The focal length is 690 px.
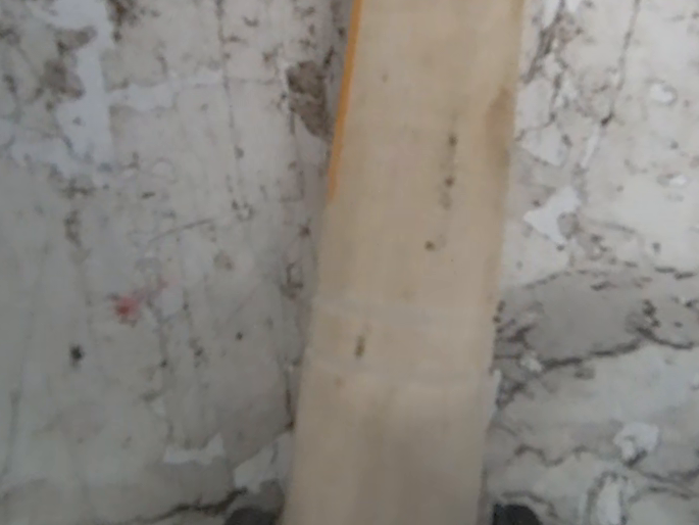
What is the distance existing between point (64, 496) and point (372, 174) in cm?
6.1

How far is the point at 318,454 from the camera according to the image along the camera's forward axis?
0.288 feet

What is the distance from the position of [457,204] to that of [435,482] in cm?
3.1

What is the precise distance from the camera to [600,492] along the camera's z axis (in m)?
0.109

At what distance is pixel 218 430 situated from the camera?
4.05 inches

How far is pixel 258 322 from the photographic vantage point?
101mm

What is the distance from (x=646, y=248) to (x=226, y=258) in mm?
63

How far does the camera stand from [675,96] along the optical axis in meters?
0.102

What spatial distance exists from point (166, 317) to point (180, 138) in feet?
0.077

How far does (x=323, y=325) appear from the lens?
88mm

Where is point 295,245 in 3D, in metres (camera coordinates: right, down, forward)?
(-0.008, -0.003, 0.100)

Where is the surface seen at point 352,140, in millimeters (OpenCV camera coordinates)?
(1, -15, 85)

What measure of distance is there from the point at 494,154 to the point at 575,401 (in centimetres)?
4.2

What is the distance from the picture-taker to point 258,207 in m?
0.099

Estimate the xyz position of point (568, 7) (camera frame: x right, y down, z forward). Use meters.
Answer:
(0.033, -0.036, 0.099)

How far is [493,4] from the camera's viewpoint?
8.2 cm

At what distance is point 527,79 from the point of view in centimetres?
10.0

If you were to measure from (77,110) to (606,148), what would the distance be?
0.254ft
